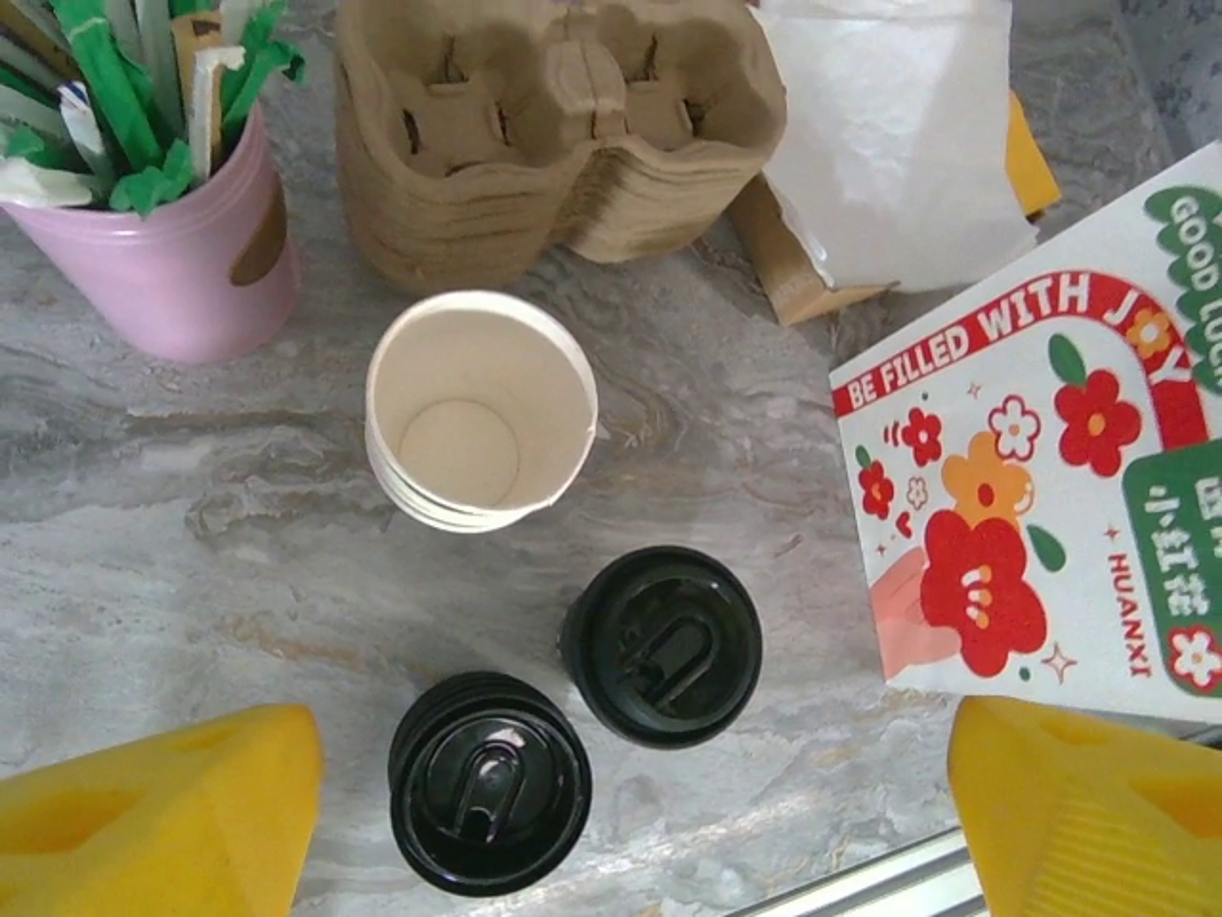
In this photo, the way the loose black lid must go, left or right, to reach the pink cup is left.
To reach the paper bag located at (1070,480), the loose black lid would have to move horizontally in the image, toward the right.
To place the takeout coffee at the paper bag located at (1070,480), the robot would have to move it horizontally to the right in the image.
